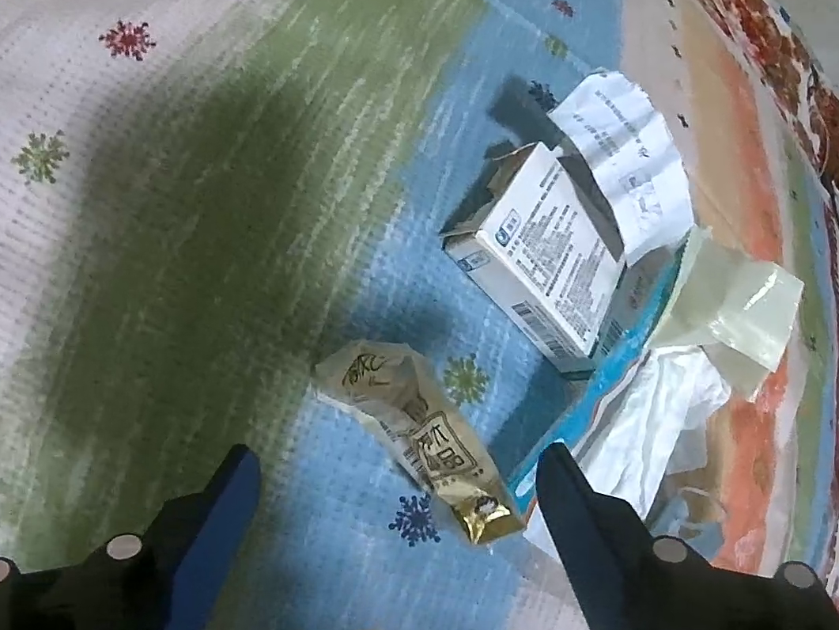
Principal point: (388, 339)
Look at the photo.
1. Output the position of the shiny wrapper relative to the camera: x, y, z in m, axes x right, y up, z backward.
(-0.005, -0.018, -0.165)
